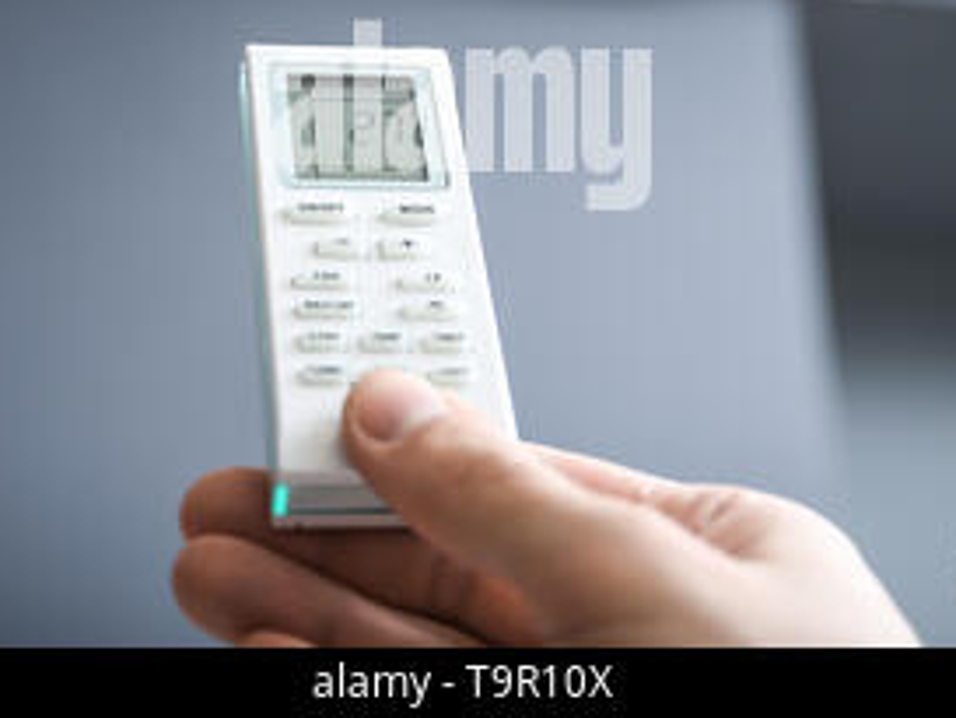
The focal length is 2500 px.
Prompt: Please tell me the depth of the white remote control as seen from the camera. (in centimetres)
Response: 56.9 centimetres.

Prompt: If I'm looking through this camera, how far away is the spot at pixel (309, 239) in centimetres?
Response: 56.9 centimetres.

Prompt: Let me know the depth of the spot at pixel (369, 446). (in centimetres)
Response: 52.2 centimetres.

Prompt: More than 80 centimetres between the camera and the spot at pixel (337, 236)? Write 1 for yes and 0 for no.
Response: 0

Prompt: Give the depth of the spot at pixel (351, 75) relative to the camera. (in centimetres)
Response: 59.5 centimetres.

